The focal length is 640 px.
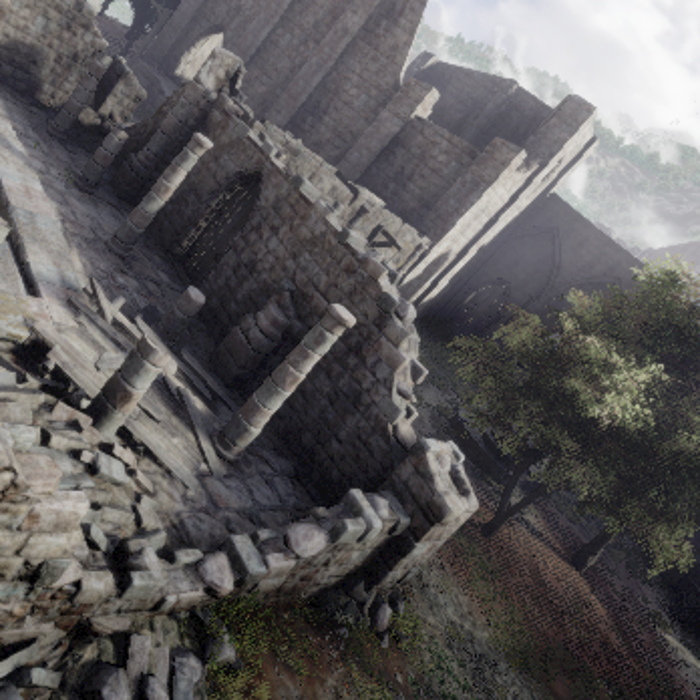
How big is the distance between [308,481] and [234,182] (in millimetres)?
9068

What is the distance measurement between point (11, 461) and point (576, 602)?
67.1ft

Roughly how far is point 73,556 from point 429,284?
1066 inches

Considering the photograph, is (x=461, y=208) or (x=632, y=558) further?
(x=632, y=558)

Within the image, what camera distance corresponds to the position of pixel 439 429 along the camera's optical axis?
25955mm

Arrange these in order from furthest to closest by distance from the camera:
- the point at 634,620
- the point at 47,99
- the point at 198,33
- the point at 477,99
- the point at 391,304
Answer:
the point at 477,99
the point at 198,33
the point at 634,620
the point at 47,99
the point at 391,304

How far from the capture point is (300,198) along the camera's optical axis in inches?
673

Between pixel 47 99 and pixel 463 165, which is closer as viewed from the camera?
pixel 47 99

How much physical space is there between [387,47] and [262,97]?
6.91 meters

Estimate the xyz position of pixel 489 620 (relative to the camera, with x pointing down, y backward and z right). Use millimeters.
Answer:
(6569, -17726, 3332)

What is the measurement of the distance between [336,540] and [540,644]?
9.70 metres

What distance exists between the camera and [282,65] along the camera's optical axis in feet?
103

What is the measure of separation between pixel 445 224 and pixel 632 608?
51.7ft

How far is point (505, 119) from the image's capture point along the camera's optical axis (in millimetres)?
36733

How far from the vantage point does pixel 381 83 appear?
2956cm

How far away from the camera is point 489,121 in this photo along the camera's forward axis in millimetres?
36790

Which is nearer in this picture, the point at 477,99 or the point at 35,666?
the point at 35,666

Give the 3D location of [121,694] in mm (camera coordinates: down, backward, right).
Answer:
(4254, -8435, -2914)

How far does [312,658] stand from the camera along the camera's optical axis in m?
12.3

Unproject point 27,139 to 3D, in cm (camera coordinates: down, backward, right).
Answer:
(-665, -1857, -1021)

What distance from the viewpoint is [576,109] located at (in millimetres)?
30727

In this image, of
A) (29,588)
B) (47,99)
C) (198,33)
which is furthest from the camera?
(198,33)

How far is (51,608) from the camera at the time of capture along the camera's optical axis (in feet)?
26.3
